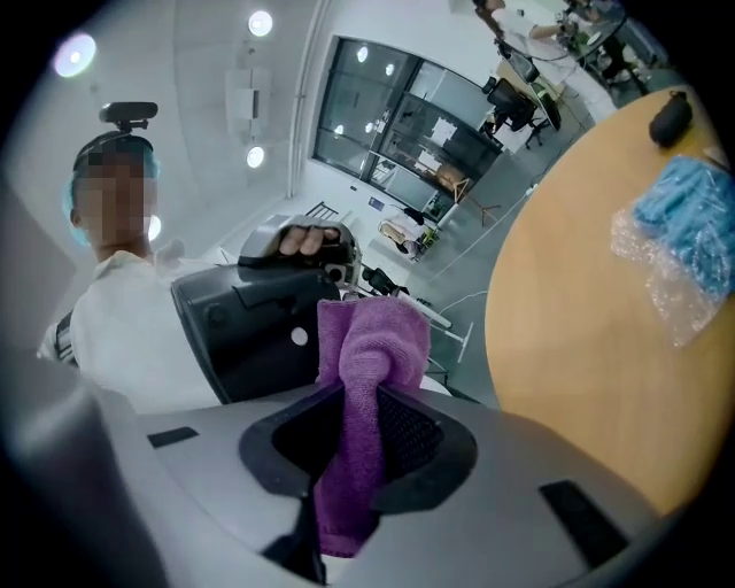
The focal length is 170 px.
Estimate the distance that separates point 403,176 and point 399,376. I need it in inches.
193.5 inches.
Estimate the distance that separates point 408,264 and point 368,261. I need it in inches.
45.5 inches.
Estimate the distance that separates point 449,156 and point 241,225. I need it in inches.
219.3 inches.
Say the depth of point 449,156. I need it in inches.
116.8 inches.
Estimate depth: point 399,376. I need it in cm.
10.5 centimeters.
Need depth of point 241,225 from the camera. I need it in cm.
411.7 centimeters.
